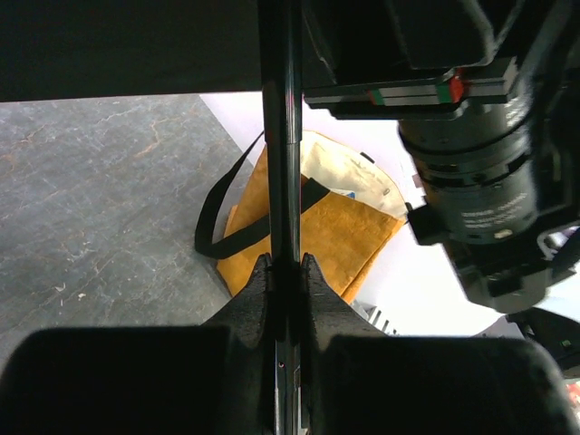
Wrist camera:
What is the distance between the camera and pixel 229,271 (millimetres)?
~576 mm
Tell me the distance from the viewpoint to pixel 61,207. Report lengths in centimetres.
~48.0 cm
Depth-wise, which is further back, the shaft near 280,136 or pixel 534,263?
pixel 534,263
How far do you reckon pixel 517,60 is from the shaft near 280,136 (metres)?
~0.076 m
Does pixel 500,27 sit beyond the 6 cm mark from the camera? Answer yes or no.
yes
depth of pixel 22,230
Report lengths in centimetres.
~43.1 cm
